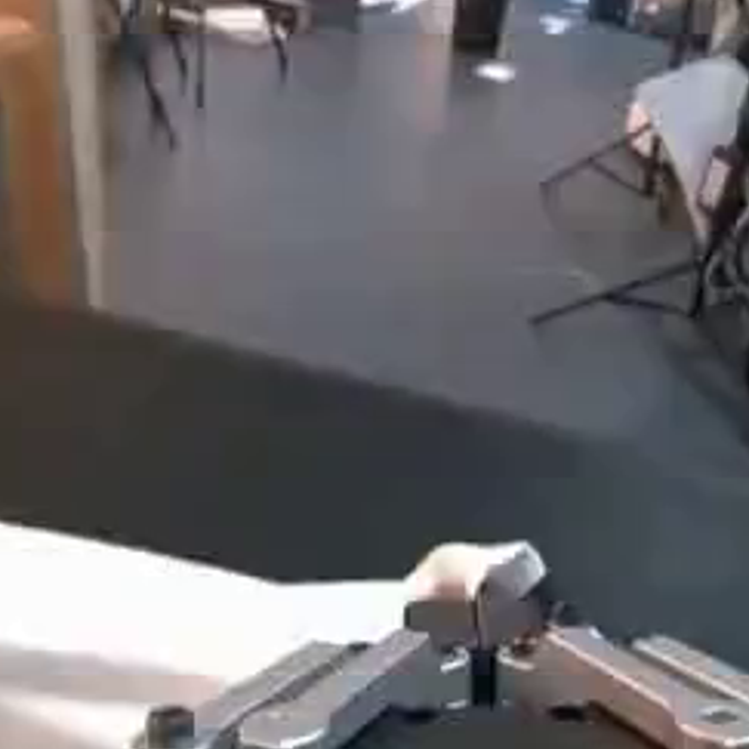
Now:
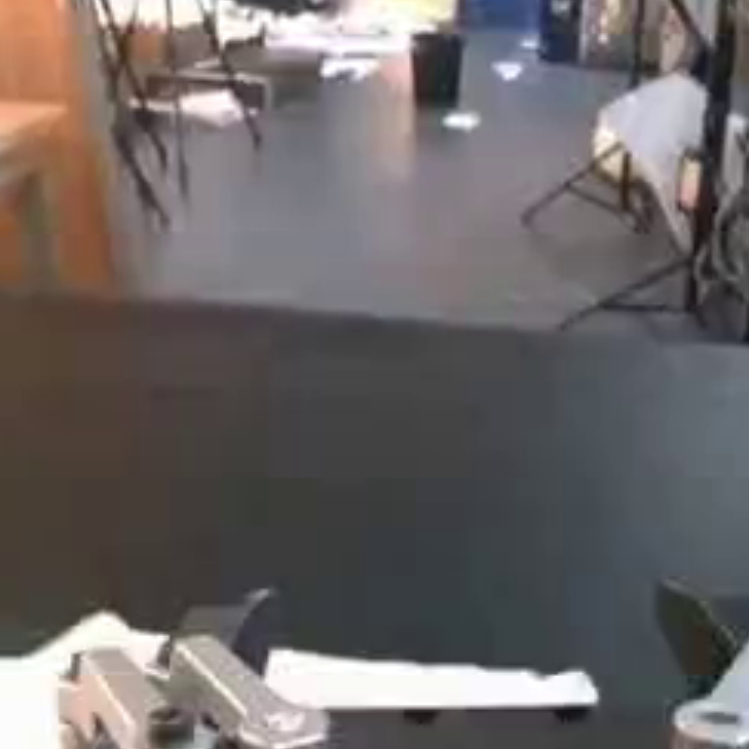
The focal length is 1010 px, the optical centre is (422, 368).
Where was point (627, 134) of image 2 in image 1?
[660, 116]
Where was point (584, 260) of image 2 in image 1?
[597, 243]
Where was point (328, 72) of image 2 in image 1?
[368, 2]
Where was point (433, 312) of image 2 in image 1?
[431, 276]
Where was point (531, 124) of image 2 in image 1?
[568, 85]
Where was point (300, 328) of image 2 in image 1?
[190, 365]
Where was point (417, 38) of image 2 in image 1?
out of view
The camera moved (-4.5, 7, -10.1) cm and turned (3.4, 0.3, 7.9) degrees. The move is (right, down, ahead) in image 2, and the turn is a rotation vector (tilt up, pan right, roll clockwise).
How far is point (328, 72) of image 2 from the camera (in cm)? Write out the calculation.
In image 1: (368, 2)
Lens distortion: small
Without the rotation = (368, 2) rotated by (-3.4, -0.3, -7.9) degrees = (319, 79)
Shift in x = 319 - 328 = -9 px, too small to triangulate
Estimated depth: about 612.8 cm
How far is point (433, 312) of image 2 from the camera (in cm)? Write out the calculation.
In image 1: (431, 276)
Lens distortion: small
Without the rotation = (431, 276) rotated by (-3.4, -0.3, -7.9) degrees = (417, 336)
Shift in y = 336 - 312 = 24 px
Pixels from centre = 336 - 368 = -32 px
Depth = (focal length * move down - pixels from centre * move ahead) / shift = (1010 * 7 - (-32) * (-10.1)) / 24 = (7070 - 323.2) / 24 = 6746.8 / 24 = 281.1 cm
